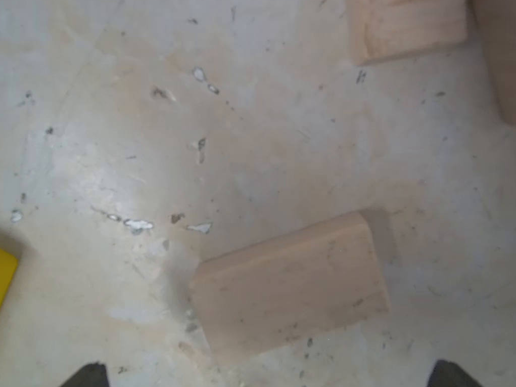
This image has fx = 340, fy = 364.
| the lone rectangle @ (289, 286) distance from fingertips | 2 cm |
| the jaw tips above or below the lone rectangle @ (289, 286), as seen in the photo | below |
